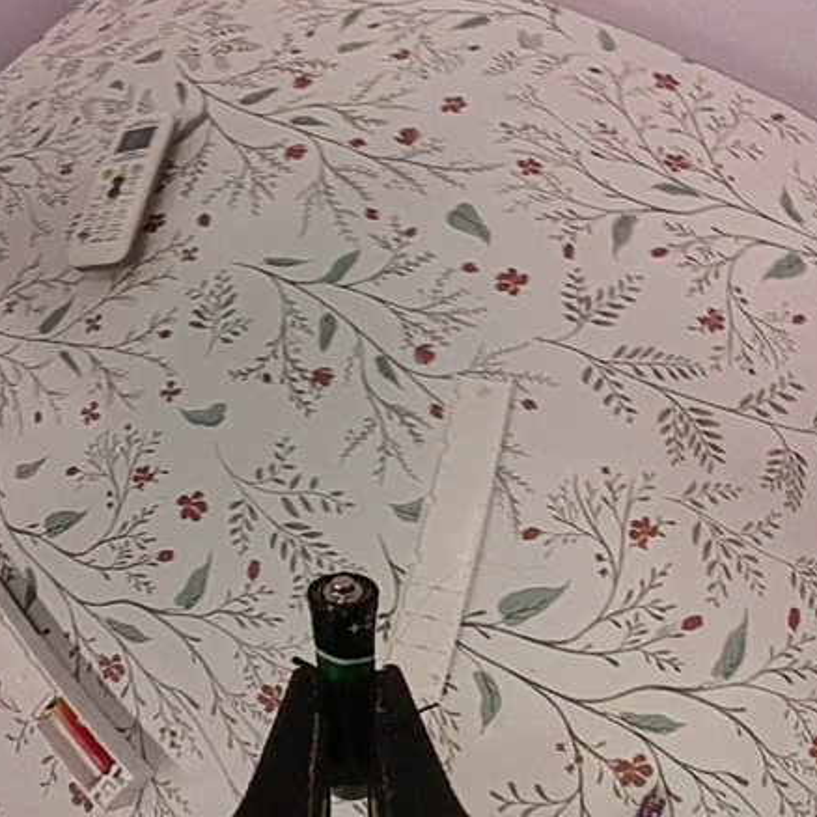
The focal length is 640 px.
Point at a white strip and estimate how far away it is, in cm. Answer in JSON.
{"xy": [435, 594], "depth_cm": 26.4}
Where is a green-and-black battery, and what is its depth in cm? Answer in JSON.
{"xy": [344, 601], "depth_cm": 8.2}
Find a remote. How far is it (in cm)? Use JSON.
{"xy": [127, 174], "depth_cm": 40.4}
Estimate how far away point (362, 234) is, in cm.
35.8
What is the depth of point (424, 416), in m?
0.302
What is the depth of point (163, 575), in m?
0.300
